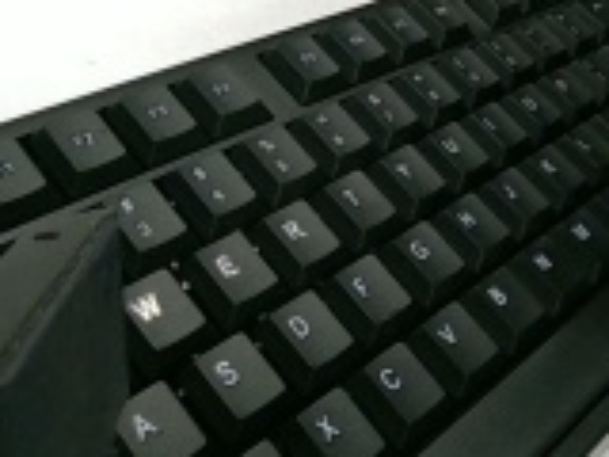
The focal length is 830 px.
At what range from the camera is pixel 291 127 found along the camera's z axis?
0.200 metres

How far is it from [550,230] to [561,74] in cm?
6.5

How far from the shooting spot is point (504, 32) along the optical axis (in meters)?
0.261

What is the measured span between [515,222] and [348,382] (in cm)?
6.8

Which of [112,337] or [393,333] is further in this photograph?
[393,333]

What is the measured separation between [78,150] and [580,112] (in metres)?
0.150

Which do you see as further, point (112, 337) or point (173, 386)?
point (173, 386)

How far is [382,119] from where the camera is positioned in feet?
0.686

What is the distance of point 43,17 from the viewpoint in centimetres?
22.5

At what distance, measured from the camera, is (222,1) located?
254mm

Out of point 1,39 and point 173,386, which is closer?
point 173,386

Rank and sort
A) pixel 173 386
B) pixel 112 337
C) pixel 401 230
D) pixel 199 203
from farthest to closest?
pixel 401 230, pixel 199 203, pixel 173 386, pixel 112 337

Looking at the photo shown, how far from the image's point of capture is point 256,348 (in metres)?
0.164

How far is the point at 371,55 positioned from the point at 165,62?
0.057 m

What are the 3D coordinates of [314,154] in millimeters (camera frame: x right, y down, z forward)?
(2, -18, 199)

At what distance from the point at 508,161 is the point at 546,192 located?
0.013m

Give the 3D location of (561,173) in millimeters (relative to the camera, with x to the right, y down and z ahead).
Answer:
(69, -15, 222)

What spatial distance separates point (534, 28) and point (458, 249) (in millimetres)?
101

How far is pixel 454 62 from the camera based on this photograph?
0.776 ft

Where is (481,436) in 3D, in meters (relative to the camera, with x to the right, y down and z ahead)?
(0.036, 0.041, 0.166)

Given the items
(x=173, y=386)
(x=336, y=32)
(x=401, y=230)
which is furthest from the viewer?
(x=336, y=32)

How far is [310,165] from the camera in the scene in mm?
191

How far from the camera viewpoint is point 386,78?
228 mm
